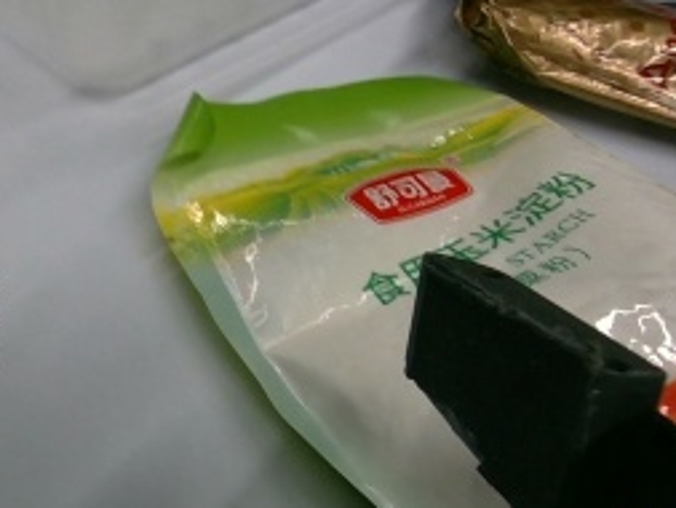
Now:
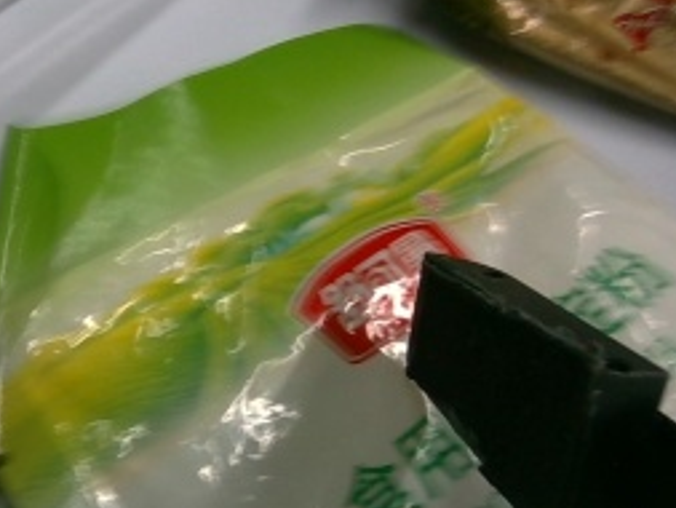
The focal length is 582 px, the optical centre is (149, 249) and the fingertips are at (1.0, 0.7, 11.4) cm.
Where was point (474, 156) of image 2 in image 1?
[485, 137]
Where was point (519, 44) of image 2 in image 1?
[545, 82]
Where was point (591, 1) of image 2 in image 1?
[614, 57]
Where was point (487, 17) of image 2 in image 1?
[520, 66]
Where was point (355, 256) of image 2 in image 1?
[391, 178]
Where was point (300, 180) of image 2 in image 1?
[364, 144]
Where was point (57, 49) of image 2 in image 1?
[221, 82]
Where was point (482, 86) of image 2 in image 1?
[506, 101]
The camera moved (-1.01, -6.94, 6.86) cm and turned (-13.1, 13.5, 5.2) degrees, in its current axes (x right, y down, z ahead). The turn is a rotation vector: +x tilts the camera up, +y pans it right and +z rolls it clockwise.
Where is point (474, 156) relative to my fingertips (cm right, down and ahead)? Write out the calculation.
Match in image 1: (485, 137)
Lens distortion: small
Corrected for the turn = (485, 137) rotated by (13.1, -13.5, -5.2) degrees = (322, -15)
Parallax in y = -15 - 156 = -171 px
Pixels from centre = -15 - 249 = -264 px
Depth = (focal length * move down - pixels from centre * move ahead) / parallax = (582 * (-6.94) - (-264) * 6.86) / (-171) = (-4039.08 - (-1811.04)) / (-171) = -2228.04 / (-171) = 13.0 cm
Right of the camera = (x - centre x) * depth / focal length = (474 - 149) * 13.0 / 582 = 7.3 cm
Down from the camera = (y - centre y) * depth / focal length = (156 - 249) * 13.0 / 582 = -2.1 cm
Offset = (right, down, depth) - fingertips = (7.3, -2.1, 13.0) - (1.0, 0.7, 11.4) = (6.3, -2.8, 1.6) cm
Is that point where the fingertips would close? no
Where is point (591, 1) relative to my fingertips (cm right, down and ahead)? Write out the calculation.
Match in image 1: (614, 57)
Lens distortion: small
Corrected for the turn = (614, 57) rotated by (13.1, -13.5, -5.2) degrees = (434, -100)
Parallax in x = 434 - 591 = -157 px
Pixels from centre = 434 - 149 = 285 px
Depth = (focal length * move right - pixels from centre * move ahead) / parallax = (582 * (-1.01) - 285 * 6.86) / (-157) = (-587.82 - 1955.1) / (-157) = -2542.92 / (-157) = 16.2 cm
Right of the camera: about 12.5 cm
Down from the camera: about -7.0 cm
Offset = (right, down, depth) - fingertips = (12.5, -7.0, 16.2) - (1.0, 0.7, 11.4) = (11.5, -7.7, 4.8) cm
Is that point where the fingertips would close? no
